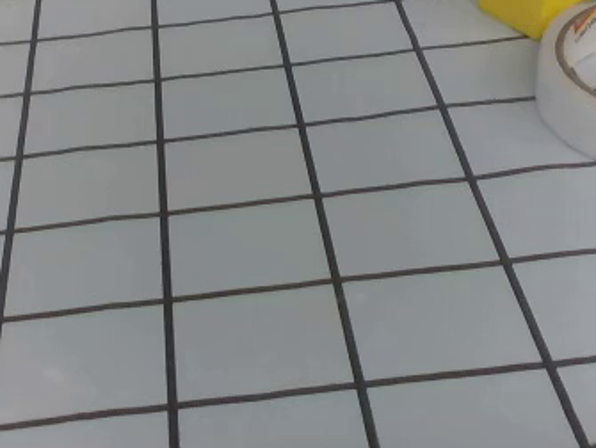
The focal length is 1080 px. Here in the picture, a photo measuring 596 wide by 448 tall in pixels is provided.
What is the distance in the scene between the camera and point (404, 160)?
36.3 cm

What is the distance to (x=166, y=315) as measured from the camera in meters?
0.31

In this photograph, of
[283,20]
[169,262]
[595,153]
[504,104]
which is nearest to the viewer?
[169,262]

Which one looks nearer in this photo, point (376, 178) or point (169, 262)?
point (169, 262)

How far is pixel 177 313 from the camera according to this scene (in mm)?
310

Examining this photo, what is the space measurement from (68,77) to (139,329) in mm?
149

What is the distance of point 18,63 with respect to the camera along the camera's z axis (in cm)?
42.9

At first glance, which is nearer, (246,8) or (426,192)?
(426,192)

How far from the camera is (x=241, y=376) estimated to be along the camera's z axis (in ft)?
0.95

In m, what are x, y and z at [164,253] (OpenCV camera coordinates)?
(-0.041, 0.009, 0.331)

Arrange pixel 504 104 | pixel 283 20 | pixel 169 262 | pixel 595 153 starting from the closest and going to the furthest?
pixel 169 262 < pixel 595 153 < pixel 504 104 < pixel 283 20

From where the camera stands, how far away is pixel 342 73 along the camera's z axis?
0.41 meters

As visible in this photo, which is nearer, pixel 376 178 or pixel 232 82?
pixel 376 178

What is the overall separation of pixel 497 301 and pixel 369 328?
38 millimetres

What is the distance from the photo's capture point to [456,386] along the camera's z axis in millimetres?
284

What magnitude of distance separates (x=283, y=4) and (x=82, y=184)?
0.454 feet

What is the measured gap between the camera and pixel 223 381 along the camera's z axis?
0.946 feet

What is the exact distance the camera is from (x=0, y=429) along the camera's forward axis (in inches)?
10.96

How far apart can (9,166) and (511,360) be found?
186 mm

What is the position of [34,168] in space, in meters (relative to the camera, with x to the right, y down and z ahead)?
(-0.091, -0.019, 0.372)

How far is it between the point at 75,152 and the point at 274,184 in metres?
0.07

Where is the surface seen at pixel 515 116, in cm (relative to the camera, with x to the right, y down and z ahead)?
(7.5, -3.7, 38.0)
